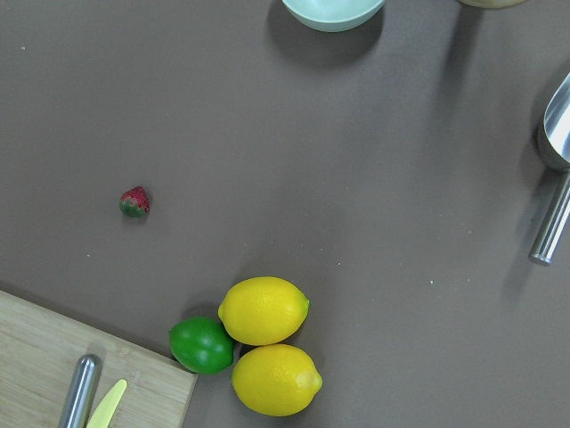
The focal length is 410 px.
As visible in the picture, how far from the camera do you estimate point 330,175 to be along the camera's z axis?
1.505ft

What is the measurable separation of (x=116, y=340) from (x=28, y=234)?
178mm

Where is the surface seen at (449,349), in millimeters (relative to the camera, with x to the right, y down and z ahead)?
(167, 140, 422)

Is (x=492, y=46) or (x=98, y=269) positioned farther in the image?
(x=98, y=269)

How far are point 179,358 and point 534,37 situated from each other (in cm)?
50.6

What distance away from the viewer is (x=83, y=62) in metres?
0.52

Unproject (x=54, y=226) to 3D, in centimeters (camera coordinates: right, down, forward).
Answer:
(-28.0, 1.7, 49.9)

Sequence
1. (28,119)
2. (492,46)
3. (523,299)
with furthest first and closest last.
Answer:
(28,119), (492,46), (523,299)

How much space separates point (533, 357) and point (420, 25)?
372 millimetres

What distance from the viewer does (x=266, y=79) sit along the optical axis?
482 millimetres

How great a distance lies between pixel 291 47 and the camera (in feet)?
1.58

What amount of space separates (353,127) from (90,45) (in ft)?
1.14

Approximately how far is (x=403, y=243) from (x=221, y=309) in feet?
0.66

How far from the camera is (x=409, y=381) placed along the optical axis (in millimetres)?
424

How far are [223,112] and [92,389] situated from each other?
338 millimetres

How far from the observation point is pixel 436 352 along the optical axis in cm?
42.3

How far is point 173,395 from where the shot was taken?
439 mm

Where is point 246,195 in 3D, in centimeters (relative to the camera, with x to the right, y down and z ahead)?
(-4.5, -1.9, 47.0)

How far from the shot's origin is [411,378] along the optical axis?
16.69 inches

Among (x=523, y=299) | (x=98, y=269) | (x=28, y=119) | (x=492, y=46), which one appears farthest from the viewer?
(x=28, y=119)

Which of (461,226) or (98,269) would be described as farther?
(98,269)

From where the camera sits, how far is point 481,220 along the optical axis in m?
0.43
